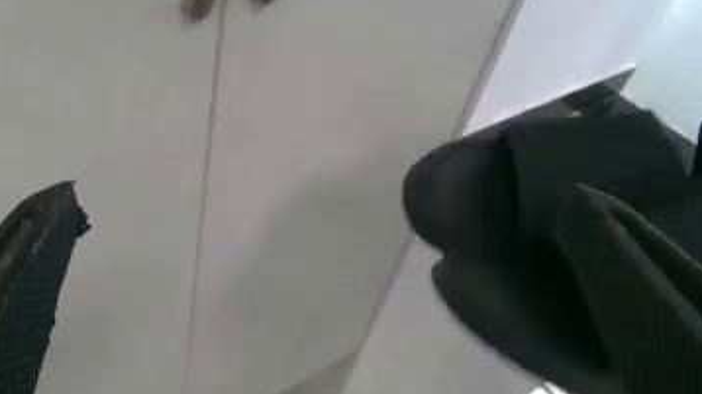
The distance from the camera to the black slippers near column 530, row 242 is 31.9 centimetres.
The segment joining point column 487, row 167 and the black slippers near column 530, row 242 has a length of 4.9 centimetres.
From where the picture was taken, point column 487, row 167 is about 34.7 centimetres away.
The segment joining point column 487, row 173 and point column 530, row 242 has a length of 4.6 centimetres.
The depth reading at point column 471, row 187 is 34.2 centimetres.
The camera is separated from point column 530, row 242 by 31.9 centimetres.
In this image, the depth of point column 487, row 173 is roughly 34.6 centimetres.
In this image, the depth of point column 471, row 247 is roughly 32.9 centimetres.
